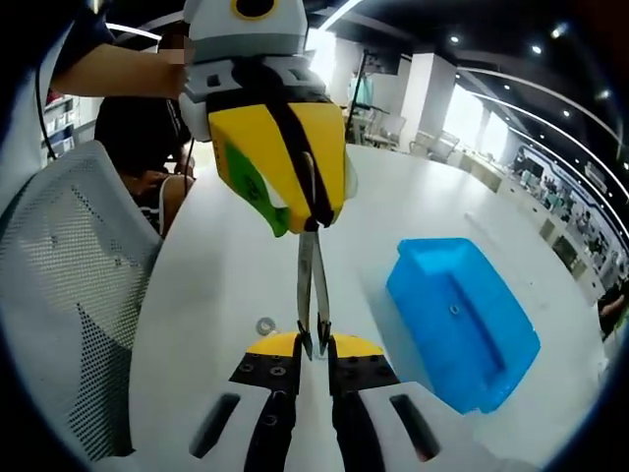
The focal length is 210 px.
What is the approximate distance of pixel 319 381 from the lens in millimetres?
124

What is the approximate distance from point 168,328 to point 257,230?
152 mm

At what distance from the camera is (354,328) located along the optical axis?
16.2 cm

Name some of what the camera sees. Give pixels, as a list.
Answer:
- tweezers [304, 273]

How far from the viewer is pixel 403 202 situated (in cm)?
37.3

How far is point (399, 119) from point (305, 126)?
142.04 inches

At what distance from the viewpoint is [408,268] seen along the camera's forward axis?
0.168 m

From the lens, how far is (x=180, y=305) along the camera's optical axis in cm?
14.8

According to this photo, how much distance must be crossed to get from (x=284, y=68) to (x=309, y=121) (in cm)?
5.7

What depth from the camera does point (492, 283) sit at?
0.547 ft

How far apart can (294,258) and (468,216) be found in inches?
16.86

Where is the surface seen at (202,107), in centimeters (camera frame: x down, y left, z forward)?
(-5.6, 4.8, 6.5)

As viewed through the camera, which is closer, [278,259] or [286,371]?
[286,371]

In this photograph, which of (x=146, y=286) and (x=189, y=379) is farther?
(x=146, y=286)

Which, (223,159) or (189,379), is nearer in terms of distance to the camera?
(223,159)

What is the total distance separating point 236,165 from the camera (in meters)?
0.064

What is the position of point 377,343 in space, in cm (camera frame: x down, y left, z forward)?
(8.7, -5.1, 15.3)

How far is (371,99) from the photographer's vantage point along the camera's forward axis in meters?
1.483
